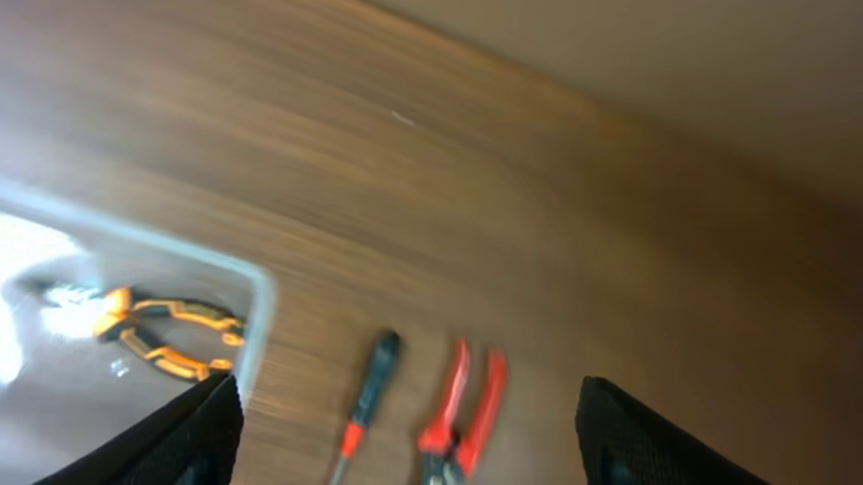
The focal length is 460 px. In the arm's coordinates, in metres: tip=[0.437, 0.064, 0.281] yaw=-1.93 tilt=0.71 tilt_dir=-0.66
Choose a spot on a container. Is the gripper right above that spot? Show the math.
Container: at (236, 280)
Spot straight below the gripper: (320, 354)
Error right in the picture ≈ -0.070 m
Error up in the picture ≈ 0.057 m
Picture right, in the arm's axes = (cos(yaw), sin(yaw)) = (cos(-1.93), sin(-1.93)) = (-0.352, -0.936)
Picture up, in the arm's axes = (-sin(yaw), cos(yaw)) = (0.936, -0.352)
Move = error right · picture right + error up · picture up = -0.070 · (-0.352, -0.936) + 0.057 · (0.936, -0.352) = (0.078, 0.045) m
Target = tip + move = (0.437, 0.064) + (0.078, 0.045) = (0.515, 0.109) m
Distance to move = √(0.078² + 0.045²) = 0.090 m
Lined up (within 0.02 m)? 0.090 ≥ 0.02, so no
